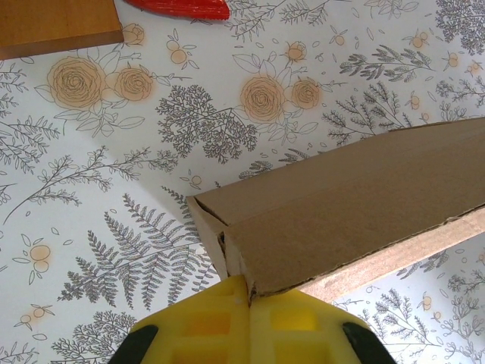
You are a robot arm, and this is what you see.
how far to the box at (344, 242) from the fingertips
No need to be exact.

3cm in a straight line.

